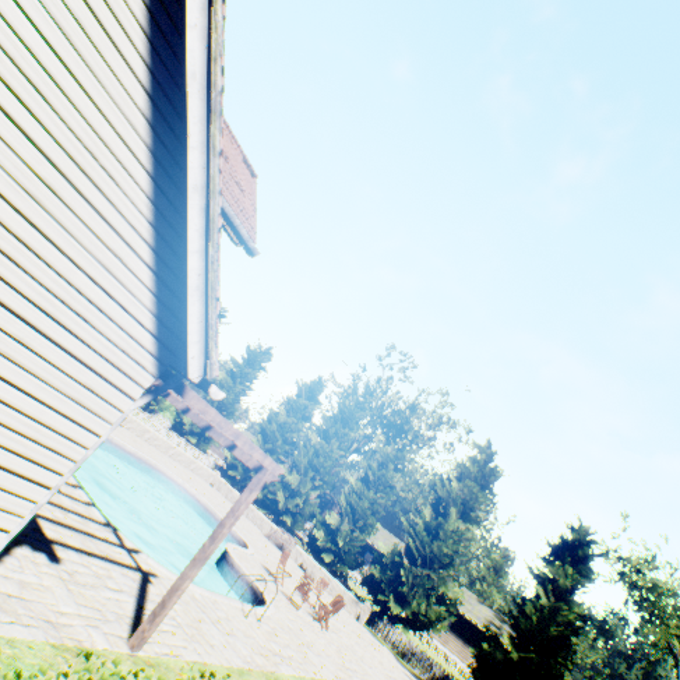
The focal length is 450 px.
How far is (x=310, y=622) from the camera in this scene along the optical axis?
1693 centimetres

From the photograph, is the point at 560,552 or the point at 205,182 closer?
the point at 205,182

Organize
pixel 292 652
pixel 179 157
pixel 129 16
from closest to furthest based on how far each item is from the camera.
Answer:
1. pixel 129 16
2. pixel 179 157
3. pixel 292 652

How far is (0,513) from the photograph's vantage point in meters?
4.63

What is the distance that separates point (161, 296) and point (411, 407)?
1668 inches

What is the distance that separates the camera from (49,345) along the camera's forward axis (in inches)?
173

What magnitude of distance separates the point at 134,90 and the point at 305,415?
120 ft

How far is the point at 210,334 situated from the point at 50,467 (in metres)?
2.09

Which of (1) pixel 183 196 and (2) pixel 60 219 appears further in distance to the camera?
(1) pixel 183 196

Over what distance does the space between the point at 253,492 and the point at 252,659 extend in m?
4.62

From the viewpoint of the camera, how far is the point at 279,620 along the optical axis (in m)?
14.1

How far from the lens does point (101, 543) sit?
944 cm

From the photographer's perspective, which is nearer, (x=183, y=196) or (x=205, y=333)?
(x=183, y=196)

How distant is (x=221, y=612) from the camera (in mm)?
10963

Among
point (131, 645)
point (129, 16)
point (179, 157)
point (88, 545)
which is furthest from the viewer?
point (88, 545)

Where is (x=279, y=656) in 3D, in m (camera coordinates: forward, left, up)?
(11.13, 1.41, -7.45)

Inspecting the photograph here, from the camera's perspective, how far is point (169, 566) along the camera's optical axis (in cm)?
2081

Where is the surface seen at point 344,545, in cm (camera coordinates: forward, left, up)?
(3046, -32, -1343)

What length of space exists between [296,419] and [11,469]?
34.4 meters

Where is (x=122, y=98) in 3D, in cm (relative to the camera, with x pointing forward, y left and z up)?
(410, 203, 227)

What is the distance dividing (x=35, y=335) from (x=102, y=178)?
1614mm

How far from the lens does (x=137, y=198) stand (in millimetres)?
4509

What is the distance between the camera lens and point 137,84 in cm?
414
